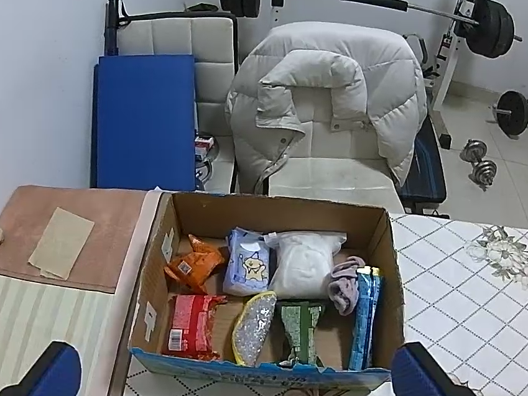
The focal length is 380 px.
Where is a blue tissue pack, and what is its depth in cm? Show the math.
Location: (248, 260)
Endpoints: (244, 296), (251, 232)
Apparent span = √((251 − 244)² + (296 − 232)²) = 64 px
True span ≈ 10.1 cm
Distance from the camera = focal length × true span / apparent span = 380 × 10.1 / 64 = 60.0 cm
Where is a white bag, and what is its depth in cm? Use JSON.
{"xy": [302, 260], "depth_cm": 54.3}
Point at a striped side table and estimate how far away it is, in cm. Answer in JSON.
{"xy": [13, 340], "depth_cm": 54.0}
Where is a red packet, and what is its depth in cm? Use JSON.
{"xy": [191, 324], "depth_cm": 51.2}
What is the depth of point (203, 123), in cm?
121.3
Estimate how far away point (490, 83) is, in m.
1.978
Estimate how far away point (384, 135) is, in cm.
102.0
